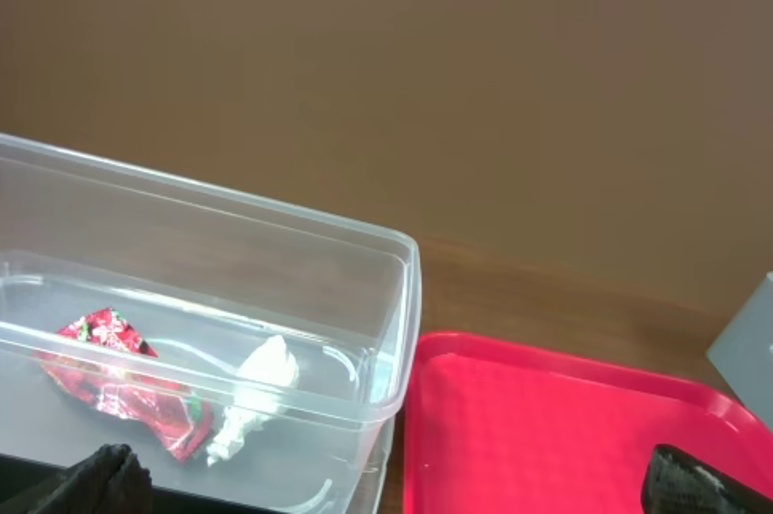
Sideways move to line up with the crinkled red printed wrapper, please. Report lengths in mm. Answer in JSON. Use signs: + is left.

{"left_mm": 121}

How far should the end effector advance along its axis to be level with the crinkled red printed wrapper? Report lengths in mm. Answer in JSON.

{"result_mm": 156}

